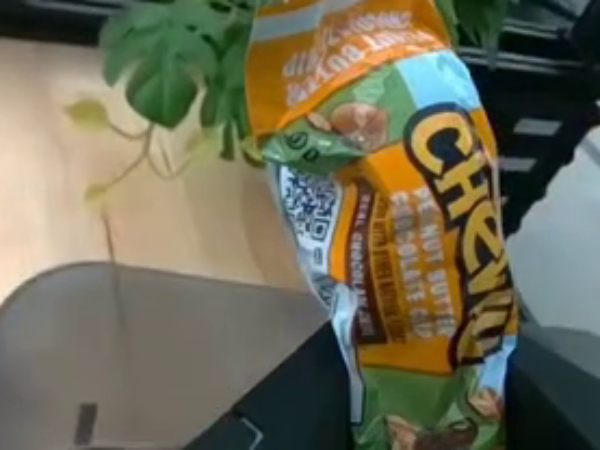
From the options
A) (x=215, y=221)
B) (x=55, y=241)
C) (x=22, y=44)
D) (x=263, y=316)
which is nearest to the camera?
(x=263, y=316)

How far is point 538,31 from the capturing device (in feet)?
1.86

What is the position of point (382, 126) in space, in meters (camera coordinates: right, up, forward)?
(0.009, 0.011, 0.078)

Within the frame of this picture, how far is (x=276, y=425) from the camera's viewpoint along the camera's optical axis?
0.07 m

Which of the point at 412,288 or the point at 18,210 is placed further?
the point at 18,210

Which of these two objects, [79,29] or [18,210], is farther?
[79,29]

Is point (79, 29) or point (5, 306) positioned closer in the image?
point (5, 306)

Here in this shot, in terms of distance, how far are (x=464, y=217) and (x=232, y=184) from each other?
0.27 metres

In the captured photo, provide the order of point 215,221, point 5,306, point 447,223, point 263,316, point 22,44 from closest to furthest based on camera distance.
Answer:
point 447,223 → point 5,306 → point 263,316 → point 215,221 → point 22,44

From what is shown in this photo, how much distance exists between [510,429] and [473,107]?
0.04m

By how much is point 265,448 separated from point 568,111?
1.747ft

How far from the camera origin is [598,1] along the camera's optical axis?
1.768ft

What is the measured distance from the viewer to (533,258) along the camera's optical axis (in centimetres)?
179.4

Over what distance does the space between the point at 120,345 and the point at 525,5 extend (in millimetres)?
519

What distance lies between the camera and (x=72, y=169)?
0.32 m

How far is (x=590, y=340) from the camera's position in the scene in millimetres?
221

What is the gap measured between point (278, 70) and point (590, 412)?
0.05 m

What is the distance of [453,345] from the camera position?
0.08 m

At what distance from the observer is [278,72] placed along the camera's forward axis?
3.41 inches

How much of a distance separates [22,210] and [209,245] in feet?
0.25

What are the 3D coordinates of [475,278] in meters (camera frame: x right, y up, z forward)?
(0.021, -0.006, 0.082)

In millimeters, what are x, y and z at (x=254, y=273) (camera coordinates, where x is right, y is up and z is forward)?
(-19, -22, 312)

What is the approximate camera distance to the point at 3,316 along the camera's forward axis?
16.3cm
